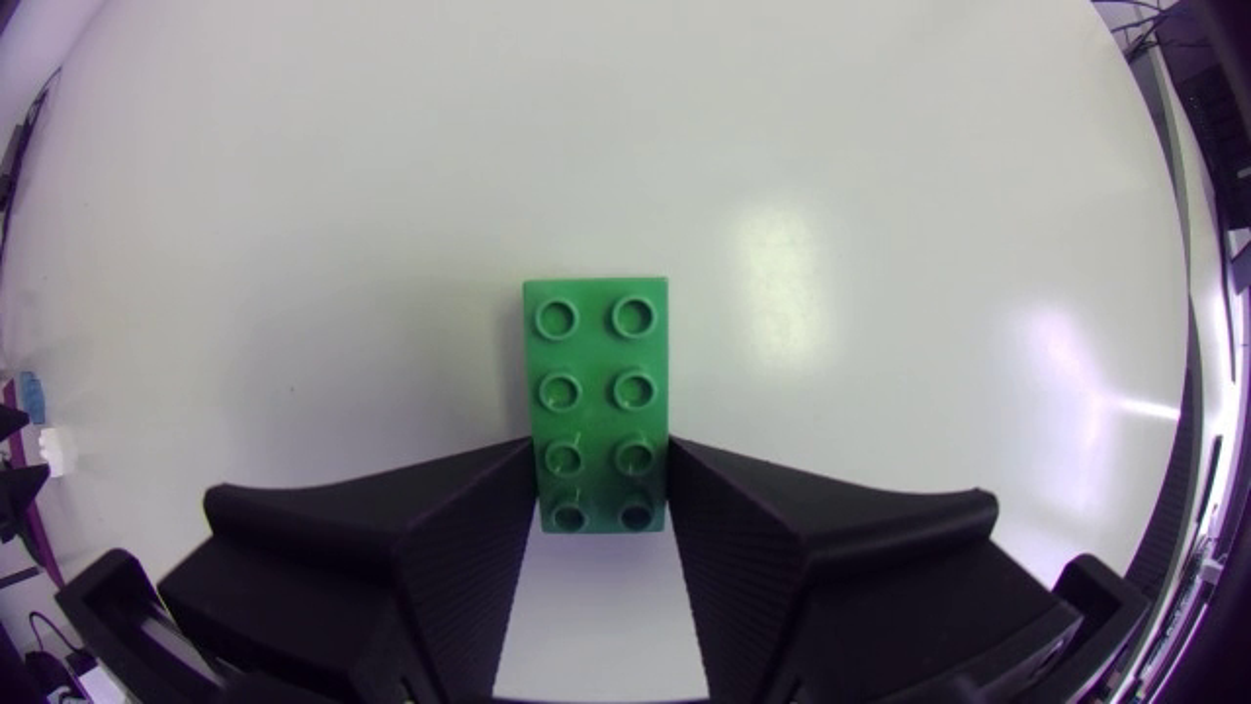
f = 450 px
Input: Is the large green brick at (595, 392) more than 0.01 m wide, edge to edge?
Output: Yes
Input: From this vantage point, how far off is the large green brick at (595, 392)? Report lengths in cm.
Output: 10.2 cm
